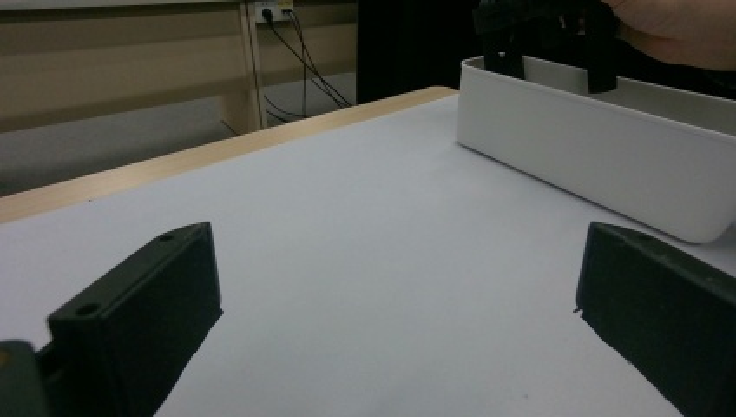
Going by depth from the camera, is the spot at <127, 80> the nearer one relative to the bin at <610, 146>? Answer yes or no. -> No
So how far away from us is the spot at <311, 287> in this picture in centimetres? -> 26.5 centimeters
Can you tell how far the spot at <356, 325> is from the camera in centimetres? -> 24.0 centimeters
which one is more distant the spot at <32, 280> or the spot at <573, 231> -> The spot at <573, 231>
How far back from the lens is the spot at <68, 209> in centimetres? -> 32.9 centimeters
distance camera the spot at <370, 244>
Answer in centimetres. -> 30.6 centimeters
